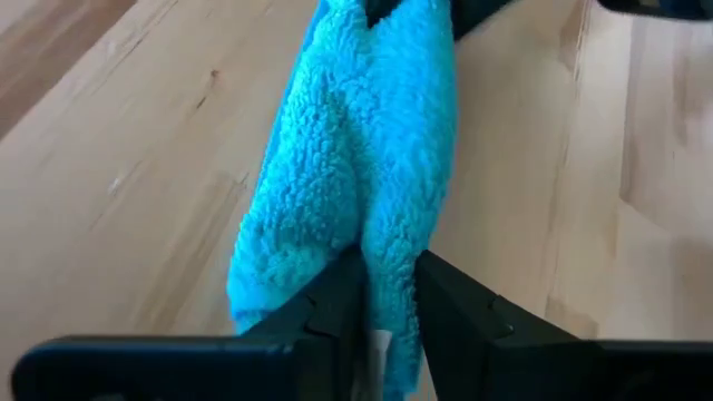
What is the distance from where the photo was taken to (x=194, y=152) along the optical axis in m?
0.103

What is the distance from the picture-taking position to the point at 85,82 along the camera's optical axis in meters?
0.096

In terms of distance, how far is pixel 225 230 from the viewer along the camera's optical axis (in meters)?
0.101

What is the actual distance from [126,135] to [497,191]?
0.130 meters

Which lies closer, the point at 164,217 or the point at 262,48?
the point at 164,217

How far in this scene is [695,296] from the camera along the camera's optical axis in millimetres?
186

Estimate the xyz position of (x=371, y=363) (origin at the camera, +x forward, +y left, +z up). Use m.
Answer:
(0.089, -0.003, -0.040)

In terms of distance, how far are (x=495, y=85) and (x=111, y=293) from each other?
0.162 meters

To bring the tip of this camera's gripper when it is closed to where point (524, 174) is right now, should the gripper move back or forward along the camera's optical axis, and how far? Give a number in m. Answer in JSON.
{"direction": "forward", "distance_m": 0.046}

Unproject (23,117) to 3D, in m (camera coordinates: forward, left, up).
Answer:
(0.088, 0.083, 0.021)

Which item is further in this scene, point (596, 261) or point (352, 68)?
point (596, 261)

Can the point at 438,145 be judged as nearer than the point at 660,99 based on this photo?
Yes

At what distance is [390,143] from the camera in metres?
0.102

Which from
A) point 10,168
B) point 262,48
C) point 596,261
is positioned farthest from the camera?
point 596,261

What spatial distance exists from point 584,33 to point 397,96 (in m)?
0.166

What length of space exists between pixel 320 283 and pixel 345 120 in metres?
0.048

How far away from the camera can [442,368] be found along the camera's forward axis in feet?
0.270

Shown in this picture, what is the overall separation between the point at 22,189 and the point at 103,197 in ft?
0.053

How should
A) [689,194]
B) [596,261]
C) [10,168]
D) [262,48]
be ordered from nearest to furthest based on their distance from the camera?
1. [10,168]
2. [262,48]
3. [596,261]
4. [689,194]

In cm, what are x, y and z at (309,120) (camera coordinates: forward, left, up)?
(9.9, 1.4, 2.3)

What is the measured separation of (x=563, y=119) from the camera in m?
0.176

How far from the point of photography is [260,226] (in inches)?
3.53

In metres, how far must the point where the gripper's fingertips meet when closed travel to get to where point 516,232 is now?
0.065

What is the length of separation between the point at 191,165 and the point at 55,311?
0.046 m

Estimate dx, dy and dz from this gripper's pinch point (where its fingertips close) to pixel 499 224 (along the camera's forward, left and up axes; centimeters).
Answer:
(3.3, -4.5, 1.1)

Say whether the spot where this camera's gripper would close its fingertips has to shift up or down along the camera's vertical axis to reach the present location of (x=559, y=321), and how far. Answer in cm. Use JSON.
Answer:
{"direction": "down", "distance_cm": 2.8}

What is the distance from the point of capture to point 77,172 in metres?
0.090
